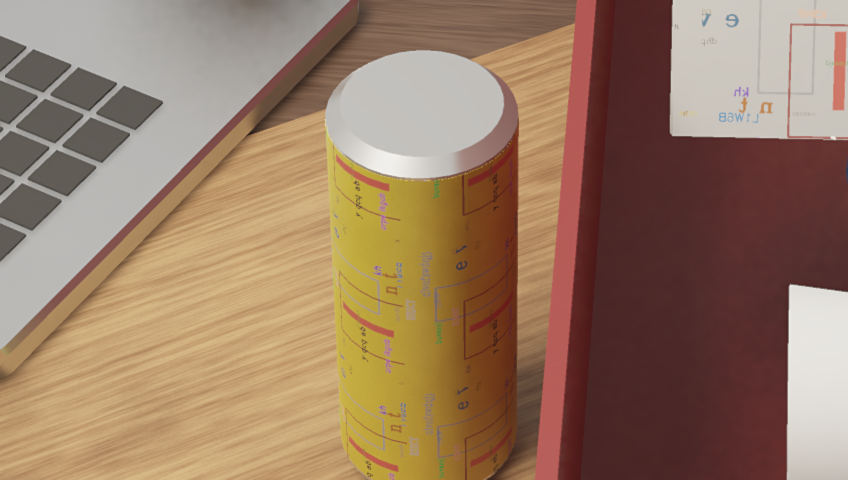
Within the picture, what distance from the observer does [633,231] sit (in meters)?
1.005

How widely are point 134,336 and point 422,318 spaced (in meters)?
0.140

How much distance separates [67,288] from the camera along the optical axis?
3.207 ft

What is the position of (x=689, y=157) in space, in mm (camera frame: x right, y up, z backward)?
(88, 27, -1031)

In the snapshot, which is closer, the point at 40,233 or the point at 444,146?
the point at 444,146

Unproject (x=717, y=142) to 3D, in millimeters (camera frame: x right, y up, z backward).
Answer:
(98, 32, -1036)

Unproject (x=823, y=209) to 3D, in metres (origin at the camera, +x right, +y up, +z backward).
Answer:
(0.130, 0.010, -1.011)

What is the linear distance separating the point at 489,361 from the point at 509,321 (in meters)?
0.013

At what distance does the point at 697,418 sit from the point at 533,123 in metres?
0.148

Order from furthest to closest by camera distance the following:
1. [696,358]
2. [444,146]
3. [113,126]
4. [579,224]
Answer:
[113,126] → [696,358] → [444,146] → [579,224]

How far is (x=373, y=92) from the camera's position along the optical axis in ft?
2.804

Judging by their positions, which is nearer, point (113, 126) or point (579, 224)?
point (579, 224)

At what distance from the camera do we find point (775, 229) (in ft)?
3.295

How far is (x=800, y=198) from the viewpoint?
1.015 m

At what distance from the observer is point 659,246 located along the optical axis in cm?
99.9

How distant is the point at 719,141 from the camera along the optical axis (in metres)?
1.036

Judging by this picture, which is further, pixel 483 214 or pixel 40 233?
pixel 40 233

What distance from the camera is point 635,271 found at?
3.251ft

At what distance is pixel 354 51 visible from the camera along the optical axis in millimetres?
1080

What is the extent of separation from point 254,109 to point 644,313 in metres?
0.157

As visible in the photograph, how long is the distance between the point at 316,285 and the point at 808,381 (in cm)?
27.4

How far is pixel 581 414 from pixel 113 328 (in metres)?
0.167

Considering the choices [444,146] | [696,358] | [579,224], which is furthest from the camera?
[696,358]
